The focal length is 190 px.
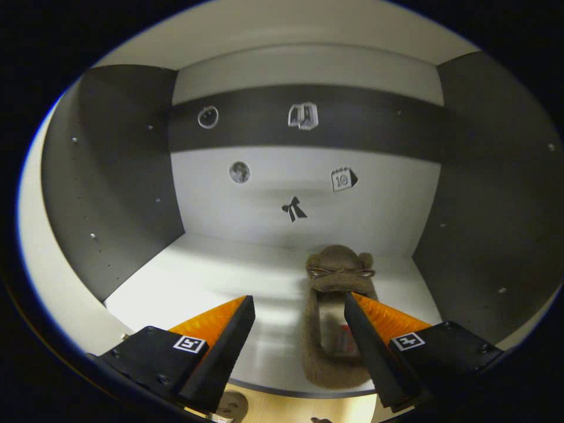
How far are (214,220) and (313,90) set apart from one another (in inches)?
12.59

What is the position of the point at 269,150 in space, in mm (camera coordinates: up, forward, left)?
(108, 278, 20)

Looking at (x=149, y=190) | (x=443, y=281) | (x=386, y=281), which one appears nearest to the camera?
(x=443, y=281)

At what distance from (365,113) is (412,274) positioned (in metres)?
0.305

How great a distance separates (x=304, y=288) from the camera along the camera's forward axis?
0.247 m

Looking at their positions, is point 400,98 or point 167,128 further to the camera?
point 167,128

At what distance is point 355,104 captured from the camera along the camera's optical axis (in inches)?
8.47

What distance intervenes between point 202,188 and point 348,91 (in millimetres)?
314

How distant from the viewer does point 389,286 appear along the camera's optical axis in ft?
0.760

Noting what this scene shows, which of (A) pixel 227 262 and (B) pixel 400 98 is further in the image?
(A) pixel 227 262

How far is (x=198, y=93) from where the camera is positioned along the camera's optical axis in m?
0.254

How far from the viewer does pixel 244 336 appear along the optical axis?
10.3 cm

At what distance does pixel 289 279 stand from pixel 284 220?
11.4cm

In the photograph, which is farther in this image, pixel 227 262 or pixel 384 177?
pixel 227 262

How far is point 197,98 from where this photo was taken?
258 mm

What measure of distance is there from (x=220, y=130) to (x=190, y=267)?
268 mm

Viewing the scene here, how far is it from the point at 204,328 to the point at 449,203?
0.318m

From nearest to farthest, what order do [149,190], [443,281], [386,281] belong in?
[443,281], [386,281], [149,190]

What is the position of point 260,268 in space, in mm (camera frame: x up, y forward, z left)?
(-104, 293, 36)

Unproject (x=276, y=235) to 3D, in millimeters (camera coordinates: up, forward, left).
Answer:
(-49, 342, 10)

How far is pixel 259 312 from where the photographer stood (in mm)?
205

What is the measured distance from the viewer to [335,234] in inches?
12.33

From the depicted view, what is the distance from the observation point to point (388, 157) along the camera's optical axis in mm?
236
